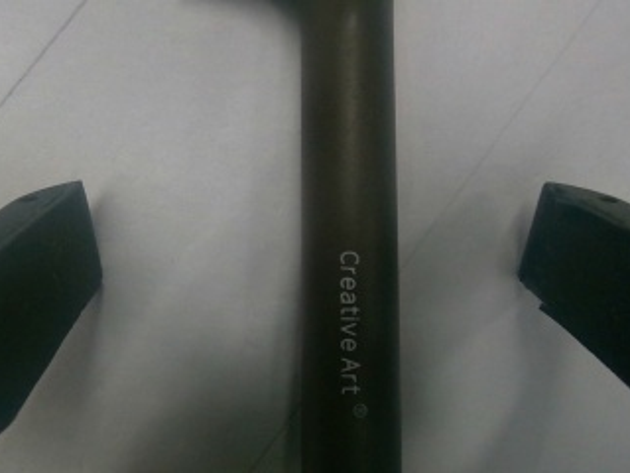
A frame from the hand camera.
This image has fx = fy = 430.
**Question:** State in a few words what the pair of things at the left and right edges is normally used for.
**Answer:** gripping objects

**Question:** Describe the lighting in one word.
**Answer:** dim

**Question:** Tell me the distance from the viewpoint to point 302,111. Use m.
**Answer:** 0.087 meters

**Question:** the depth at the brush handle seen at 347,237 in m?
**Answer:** 0.079 meters

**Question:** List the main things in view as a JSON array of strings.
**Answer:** ["dark rod with printed lettering", "left gripper finger", "right gripper finger", "pale surface with thin lines"]

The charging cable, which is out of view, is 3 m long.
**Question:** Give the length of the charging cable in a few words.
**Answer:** 3 m

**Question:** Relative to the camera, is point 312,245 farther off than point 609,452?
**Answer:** no

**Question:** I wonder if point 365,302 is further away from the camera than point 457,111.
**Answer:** no

